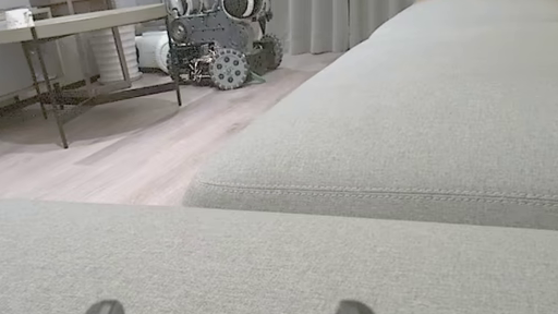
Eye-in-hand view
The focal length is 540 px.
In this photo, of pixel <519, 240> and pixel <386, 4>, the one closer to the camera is pixel <519, 240>.
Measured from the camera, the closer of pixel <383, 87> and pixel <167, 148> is pixel <383, 87>.
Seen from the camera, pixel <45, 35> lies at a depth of 2.1 meters.
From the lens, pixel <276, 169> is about 0.6 meters away.
